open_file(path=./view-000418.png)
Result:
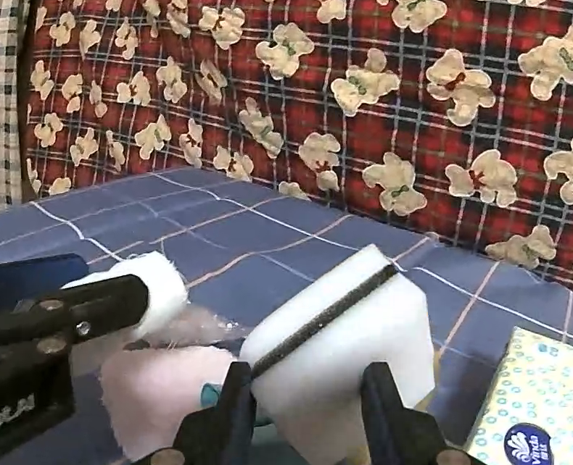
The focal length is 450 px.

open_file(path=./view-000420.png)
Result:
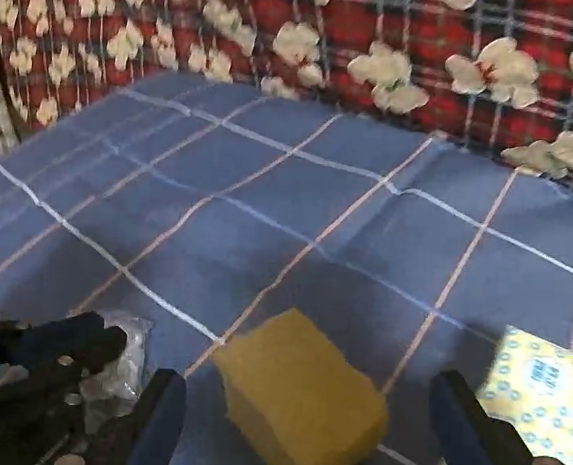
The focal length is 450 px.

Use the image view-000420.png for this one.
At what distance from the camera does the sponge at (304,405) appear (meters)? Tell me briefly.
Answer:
Depth: 0.151 m.
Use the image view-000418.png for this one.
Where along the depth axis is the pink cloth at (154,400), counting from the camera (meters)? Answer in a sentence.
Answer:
The depth is 0.180 m.
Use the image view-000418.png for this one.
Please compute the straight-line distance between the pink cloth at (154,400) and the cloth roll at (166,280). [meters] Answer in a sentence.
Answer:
I'd say 0.056 m.
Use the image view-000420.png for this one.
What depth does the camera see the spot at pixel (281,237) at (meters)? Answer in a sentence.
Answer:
It's roughly 0.294 m from the lens.
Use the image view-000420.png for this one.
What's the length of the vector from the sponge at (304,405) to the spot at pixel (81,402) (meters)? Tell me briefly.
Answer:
Around 0.086 m.
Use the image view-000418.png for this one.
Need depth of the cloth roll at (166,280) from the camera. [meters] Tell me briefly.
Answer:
0.171 m.
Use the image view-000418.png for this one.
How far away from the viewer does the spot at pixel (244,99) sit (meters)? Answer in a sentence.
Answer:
I'd estimate 0.555 m.
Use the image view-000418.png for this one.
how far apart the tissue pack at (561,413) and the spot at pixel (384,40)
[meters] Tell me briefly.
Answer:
Approximately 0.384 m.
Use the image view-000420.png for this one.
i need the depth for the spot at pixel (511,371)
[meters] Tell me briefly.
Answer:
Somewhere near 0.157 m.
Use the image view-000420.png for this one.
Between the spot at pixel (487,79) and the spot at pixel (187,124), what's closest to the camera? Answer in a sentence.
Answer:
I'd say the spot at pixel (487,79).
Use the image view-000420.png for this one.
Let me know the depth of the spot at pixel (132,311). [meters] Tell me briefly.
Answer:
0.252 m, roughly.
